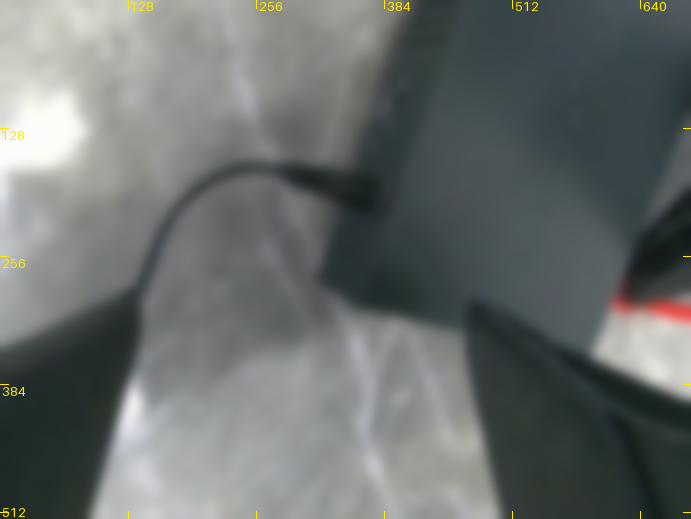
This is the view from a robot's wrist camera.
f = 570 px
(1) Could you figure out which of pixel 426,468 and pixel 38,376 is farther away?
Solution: Pixel 426,468
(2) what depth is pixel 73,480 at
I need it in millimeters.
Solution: 112mm
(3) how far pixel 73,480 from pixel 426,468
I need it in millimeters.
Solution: 140mm
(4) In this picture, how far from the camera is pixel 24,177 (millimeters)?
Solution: 151mm
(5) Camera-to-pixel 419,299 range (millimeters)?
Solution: 166mm
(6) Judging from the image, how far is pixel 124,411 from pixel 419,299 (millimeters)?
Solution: 96mm
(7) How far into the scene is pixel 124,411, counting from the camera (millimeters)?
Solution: 174mm
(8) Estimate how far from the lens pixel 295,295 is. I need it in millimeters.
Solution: 185mm
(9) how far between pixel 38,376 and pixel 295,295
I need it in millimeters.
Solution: 96mm
